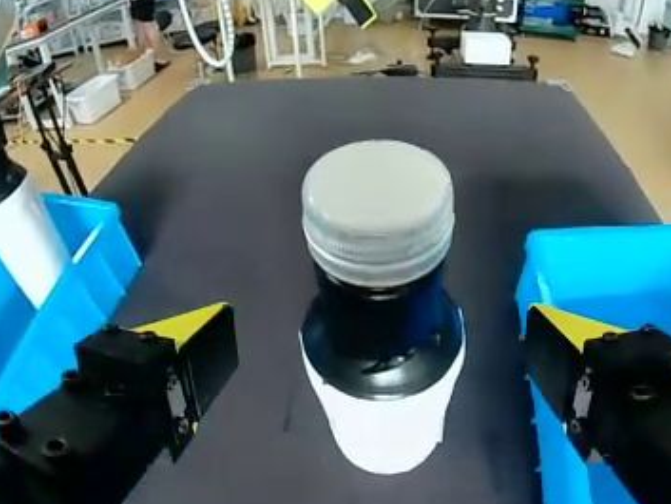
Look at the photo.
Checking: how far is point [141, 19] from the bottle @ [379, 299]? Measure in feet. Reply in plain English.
Point [141, 19] and the bottle @ [379, 299] are 11.9 feet apart.
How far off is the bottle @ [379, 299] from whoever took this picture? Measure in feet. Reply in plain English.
Along the camera's viewing axis, the bottle @ [379, 299] is 0.3 feet out.
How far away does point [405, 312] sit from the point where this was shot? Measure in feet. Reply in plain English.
The z-distance from the camera to point [405, 312] is 0.4 feet.
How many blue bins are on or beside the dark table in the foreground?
Two blue bins
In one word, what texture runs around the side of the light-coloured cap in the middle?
Ridged
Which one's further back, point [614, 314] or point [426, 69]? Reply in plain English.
Between point [614, 314] and point [426, 69], the object deeper in the scene is point [426, 69].
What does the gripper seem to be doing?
Reaching to grasp a bottle
